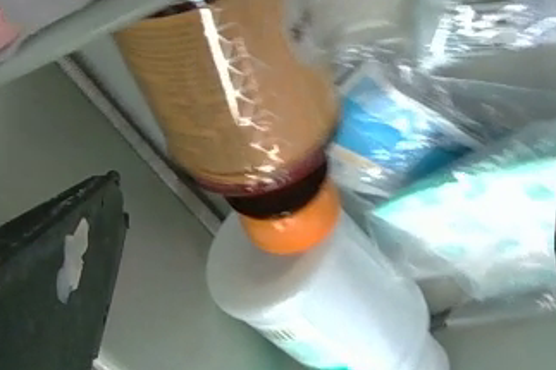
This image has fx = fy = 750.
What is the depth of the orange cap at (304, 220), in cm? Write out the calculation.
Actual size ≈ 2.6 cm
Opposite edges: (252, 242), (340, 206)
Size in the image = √((340 − 252)² + (242 − 206)²) = 95 px
Depth = focal length × actual size ÷ size in the image = 750 × 2.6 ÷ 95 = 20.5 cm
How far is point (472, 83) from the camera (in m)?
0.200
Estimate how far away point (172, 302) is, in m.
0.211
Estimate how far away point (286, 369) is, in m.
0.251
